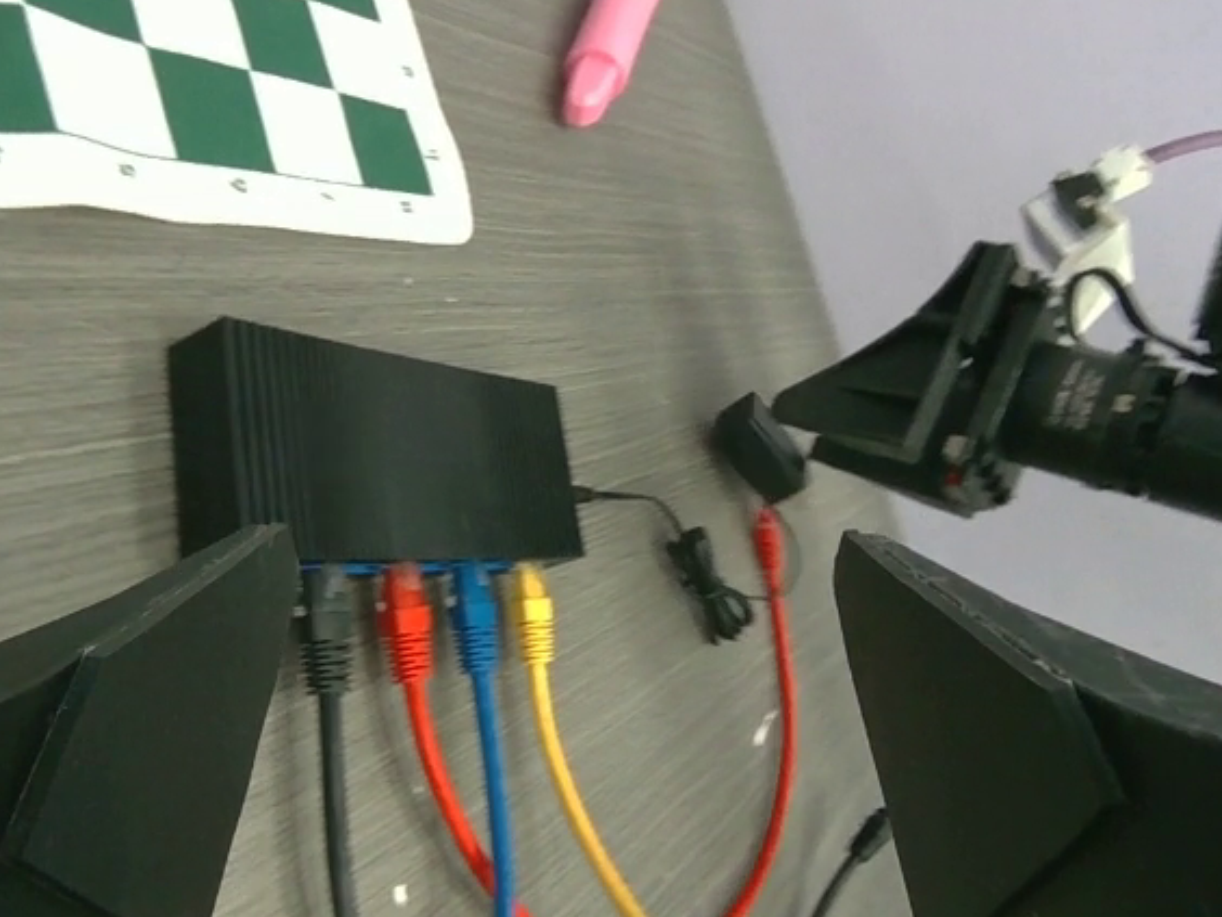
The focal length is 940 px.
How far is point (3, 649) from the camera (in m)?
0.096
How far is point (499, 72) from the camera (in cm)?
43.3
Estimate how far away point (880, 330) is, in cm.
71.3
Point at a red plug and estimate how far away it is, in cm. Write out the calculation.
Location: (406, 621)
Endpoints: (406, 564), (406, 683)
Span in pixels = 683 - 564 = 119 px
Physical span ~ 3.4 cm
Distance = focal length * physical span / span in pixels = 940 * 3.4 / 119 = 26.9 cm
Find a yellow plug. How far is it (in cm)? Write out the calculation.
Location: (531, 592)
Endpoints: (530, 566), (538, 663)
Span in pixels = sqrt((538 - 530)**2 + (663 - 566)**2) = 97 px
Physical span ~ 3.3 cm
Distance = focal length * physical span / span in pixels = 940 * 3.3 / 97 = 32.0 cm
